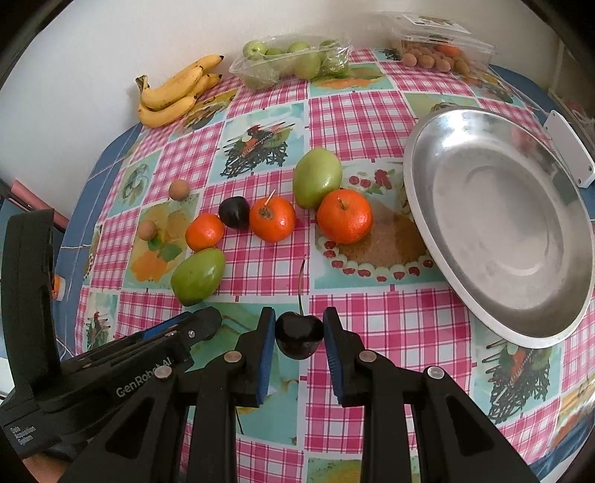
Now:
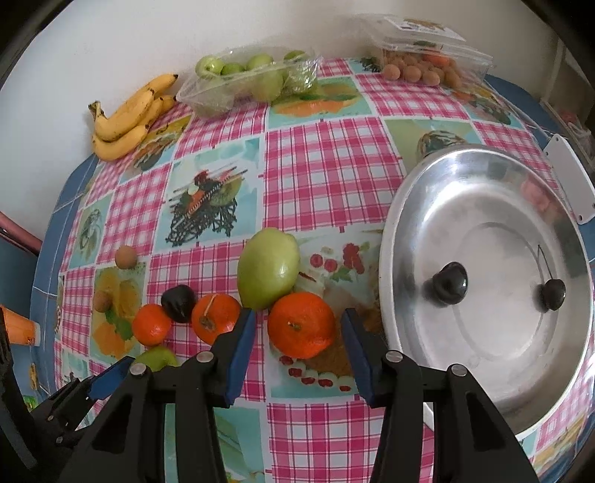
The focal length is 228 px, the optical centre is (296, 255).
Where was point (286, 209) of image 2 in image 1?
[329, 148]
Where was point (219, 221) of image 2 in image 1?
[272, 157]
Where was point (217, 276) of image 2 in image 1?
[270, 194]
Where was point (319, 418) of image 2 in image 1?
[359, 309]
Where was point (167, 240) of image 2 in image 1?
[222, 174]
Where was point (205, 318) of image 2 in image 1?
[265, 208]
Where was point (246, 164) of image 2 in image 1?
[293, 119]
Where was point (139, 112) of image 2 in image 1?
[189, 83]
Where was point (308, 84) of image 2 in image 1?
[341, 65]
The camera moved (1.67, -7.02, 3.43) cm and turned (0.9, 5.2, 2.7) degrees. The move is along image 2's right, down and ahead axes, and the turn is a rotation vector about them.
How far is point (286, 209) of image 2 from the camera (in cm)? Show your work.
Same point in image 1: (329, 148)
Lens distortion: too large to triangulate
Depth ≈ 18.2 cm
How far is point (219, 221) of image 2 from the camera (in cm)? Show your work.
Same point in image 1: (272, 157)
Lens distortion: too large to triangulate
Depth ≈ 19.3 cm
